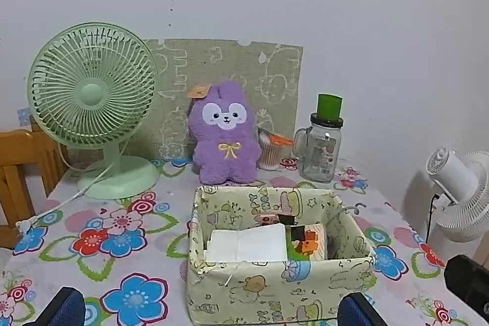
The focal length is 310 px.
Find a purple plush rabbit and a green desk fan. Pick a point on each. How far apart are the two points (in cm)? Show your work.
Purple plush rabbit: pixel (220, 119), depth ≈ 59.3 cm
Green desk fan: pixel (91, 83), depth ≈ 40.7 cm
Gap across the image ≈ 19.9 cm
Depth gap = 59.3 − 40.7 = 18.6 cm
Straight-line distance = √(gap across the image² + depth gap²) = √(19.9² + 18.6²) = 27.2 cm
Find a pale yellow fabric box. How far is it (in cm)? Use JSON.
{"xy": [243, 291], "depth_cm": 28.6}
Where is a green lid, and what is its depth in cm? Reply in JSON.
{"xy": [328, 110], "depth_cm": 56.7}
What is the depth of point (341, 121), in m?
0.580
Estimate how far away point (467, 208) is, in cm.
61.7
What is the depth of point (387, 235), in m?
0.472
